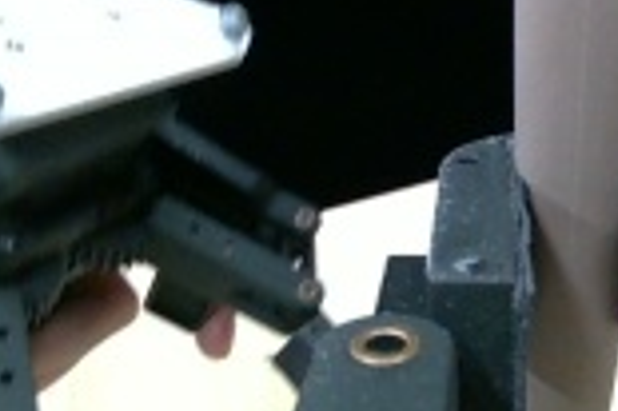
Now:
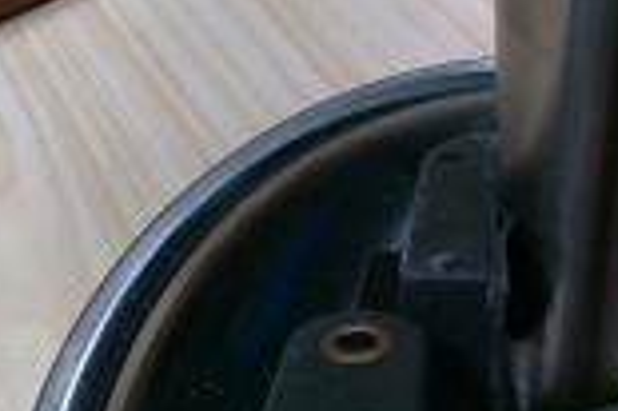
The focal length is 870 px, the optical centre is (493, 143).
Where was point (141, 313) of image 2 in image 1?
out of view
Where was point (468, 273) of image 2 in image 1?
on the gripper
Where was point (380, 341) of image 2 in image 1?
on the gripper
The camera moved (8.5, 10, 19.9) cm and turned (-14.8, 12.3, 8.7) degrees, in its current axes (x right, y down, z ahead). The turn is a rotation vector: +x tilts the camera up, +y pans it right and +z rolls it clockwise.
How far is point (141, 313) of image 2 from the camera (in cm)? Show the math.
Same point in image 1: out of view, so can't triangulate
Depth ≈ 12.9 cm
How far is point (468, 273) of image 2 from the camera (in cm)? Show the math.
Same point in image 1: it moves with the camera, so can't triangulate
Depth ≈ 7.2 cm
